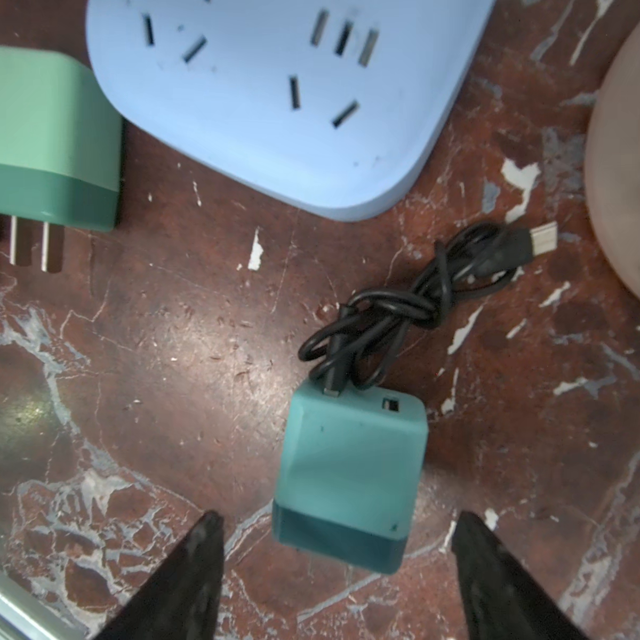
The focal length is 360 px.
To get farther from the green adapter at <36, 121>, which way should the gripper slide sideways in the camera's view, right or left?
A: left
B: right
Answer: B
If a robot that mixes up left and right were told to grab the one on the left in this view, which of the socket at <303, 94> or the green adapter at <36, 121> would it grab?
A: the socket
B: the green adapter
Answer: A
